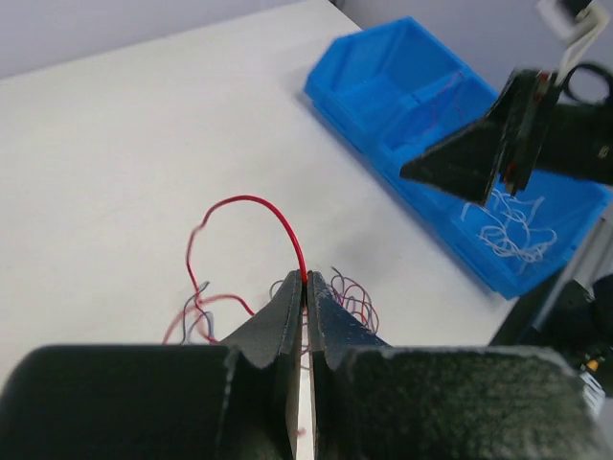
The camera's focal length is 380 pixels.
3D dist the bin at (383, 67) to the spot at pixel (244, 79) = 281 millimetres.
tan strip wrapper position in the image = Tan strip wrapper not visible.
